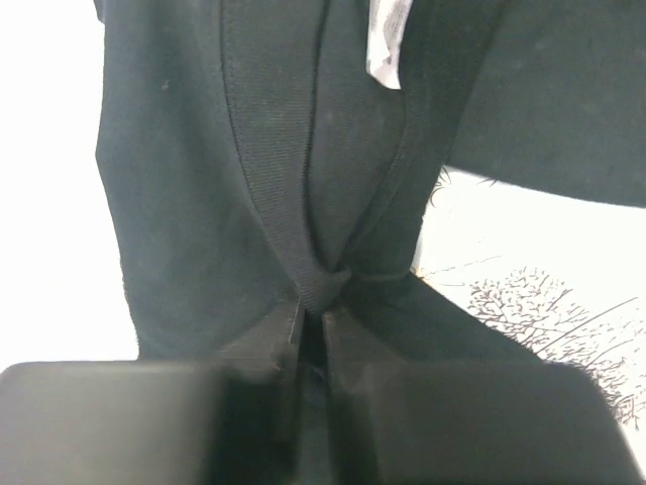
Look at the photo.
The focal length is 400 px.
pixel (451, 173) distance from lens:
14.5 centimeters
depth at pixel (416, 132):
13.4 centimeters
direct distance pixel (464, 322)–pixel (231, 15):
12.8 centimeters
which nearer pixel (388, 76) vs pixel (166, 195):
pixel (388, 76)
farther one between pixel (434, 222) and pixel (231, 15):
pixel (434, 222)
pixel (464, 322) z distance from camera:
14.6 centimeters
